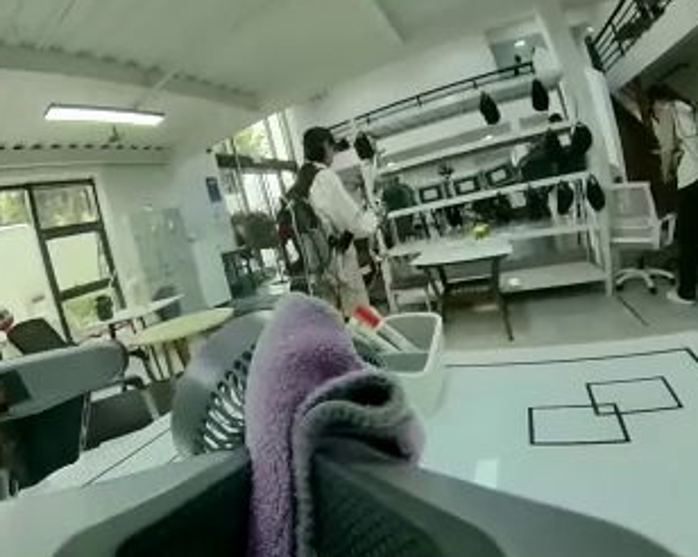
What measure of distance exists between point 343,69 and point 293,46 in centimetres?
69.3

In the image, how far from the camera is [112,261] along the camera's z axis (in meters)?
4.124

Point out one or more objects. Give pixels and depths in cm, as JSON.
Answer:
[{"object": "folded purple terry cloth", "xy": [300, 379], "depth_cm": 9.7}]

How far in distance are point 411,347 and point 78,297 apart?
486.4 cm

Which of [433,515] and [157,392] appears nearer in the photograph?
[433,515]

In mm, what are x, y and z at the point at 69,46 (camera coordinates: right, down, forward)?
(-2037, -1818, 1760)

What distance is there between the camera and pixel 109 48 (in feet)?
6.629

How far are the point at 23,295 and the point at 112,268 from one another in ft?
4.307

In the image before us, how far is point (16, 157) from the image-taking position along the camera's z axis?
2.709 m

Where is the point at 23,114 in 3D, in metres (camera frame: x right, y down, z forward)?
(-3.051, -1.649, 2.202)

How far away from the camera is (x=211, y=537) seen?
7.6 cm

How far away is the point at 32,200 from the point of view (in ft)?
10.269

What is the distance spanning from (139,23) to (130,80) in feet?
2.045

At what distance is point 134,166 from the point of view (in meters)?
4.290

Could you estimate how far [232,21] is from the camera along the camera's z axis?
7.656ft

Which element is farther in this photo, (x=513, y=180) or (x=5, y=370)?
(x=513, y=180)

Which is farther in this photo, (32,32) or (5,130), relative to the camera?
(5,130)

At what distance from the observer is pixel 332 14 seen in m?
2.646
